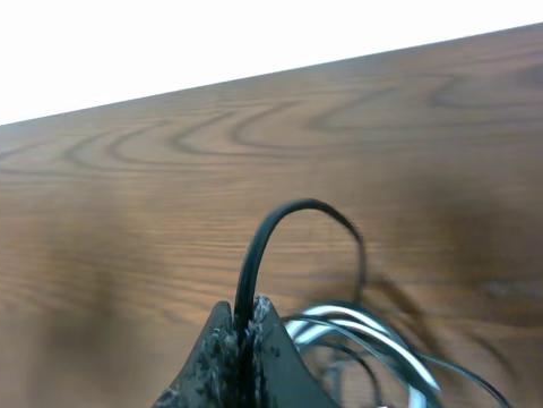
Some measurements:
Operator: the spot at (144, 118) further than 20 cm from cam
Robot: yes
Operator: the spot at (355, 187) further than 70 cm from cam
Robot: no
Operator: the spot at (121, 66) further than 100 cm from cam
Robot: no
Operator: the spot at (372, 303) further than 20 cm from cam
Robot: yes
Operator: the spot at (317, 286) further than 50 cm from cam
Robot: no
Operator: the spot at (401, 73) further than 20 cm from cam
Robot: yes
